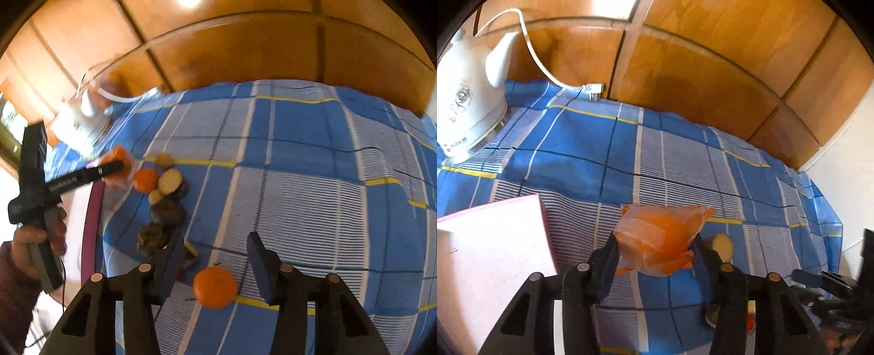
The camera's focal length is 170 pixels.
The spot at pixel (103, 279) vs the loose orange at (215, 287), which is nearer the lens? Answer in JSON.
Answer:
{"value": "spot at pixel (103, 279)"}
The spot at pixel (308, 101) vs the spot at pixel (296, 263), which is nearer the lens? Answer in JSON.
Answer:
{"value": "spot at pixel (296, 263)"}
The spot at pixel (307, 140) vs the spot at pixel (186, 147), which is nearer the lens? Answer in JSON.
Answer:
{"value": "spot at pixel (307, 140)"}
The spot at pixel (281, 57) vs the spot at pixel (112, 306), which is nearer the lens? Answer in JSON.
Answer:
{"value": "spot at pixel (112, 306)"}
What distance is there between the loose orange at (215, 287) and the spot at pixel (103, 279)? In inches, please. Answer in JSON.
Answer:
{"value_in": 3.7}
